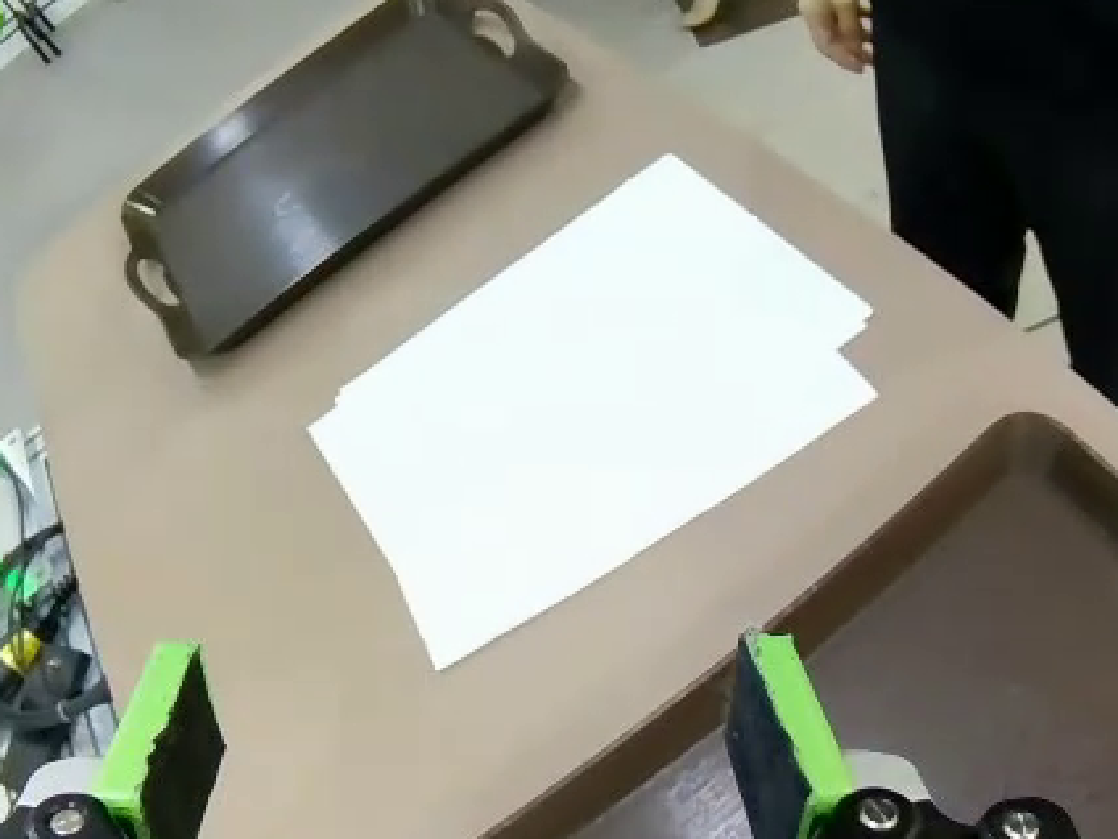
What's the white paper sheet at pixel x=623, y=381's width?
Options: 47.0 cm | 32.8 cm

32.8 cm

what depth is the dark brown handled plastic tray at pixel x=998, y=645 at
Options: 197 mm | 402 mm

402 mm

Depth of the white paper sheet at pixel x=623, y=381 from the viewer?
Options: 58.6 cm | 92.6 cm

58.6 cm

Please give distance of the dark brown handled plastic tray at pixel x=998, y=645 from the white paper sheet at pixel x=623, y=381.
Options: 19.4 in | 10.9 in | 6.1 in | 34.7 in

10.9 in

